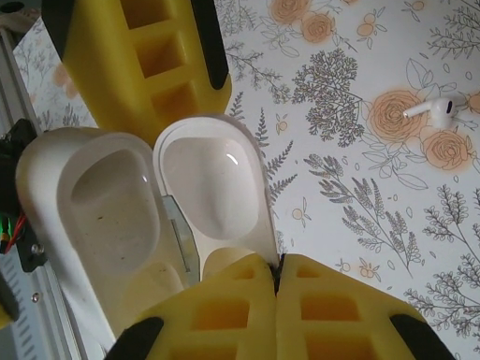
1. Work out how far left or right the small white earbud at (442, 108) is from the claw. Answer in millimeters.
right 112
2. remaining TCP advance to the small white earbud at (442, 108), in millimeters? Just the number.
153
